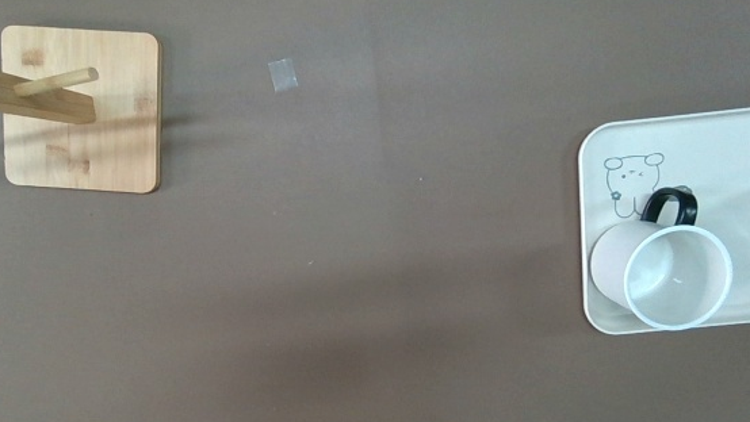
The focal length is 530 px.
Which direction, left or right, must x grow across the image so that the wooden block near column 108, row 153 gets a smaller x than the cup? right
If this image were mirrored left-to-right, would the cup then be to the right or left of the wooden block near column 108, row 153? left
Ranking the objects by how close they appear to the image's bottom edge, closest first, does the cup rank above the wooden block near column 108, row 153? yes
